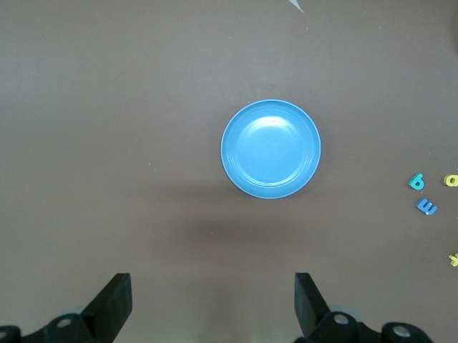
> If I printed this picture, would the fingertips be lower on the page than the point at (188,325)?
No.
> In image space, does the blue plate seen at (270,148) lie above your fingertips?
Yes.
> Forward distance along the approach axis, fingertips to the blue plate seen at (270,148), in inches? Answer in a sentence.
The axial distance from the jaws to the blue plate seen at (270,148) is 16.2 in.
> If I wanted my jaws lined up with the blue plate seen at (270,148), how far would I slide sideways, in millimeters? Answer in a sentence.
Lining my fingers up with the blue plate seen at (270,148) takes a sideways move of 90 mm right.
